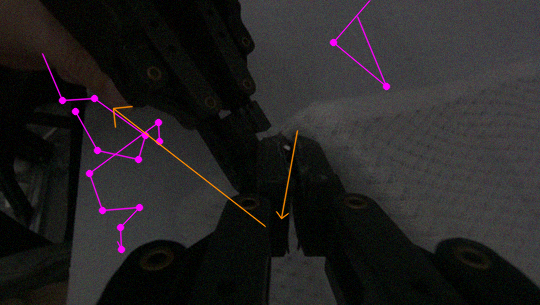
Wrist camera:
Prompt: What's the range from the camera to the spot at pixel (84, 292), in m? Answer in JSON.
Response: {"value_m": 0.159}

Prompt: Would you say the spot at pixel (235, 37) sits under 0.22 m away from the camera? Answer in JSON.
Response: {"value": true}

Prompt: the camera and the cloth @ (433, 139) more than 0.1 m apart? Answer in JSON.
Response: {"value": true}

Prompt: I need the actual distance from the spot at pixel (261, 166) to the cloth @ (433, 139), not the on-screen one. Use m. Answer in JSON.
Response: {"value_m": 0.119}

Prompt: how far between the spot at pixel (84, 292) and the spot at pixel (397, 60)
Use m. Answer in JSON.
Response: {"value_m": 0.248}

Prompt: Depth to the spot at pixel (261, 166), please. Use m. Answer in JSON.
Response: {"value_m": 0.083}

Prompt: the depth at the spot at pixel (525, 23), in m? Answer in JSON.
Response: {"value_m": 0.185}

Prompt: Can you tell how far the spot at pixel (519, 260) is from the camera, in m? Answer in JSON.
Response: {"value_m": 0.117}

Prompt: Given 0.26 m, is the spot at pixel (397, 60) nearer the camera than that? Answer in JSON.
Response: {"value": true}

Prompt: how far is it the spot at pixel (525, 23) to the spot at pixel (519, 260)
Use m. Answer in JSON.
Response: {"value_m": 0.163}

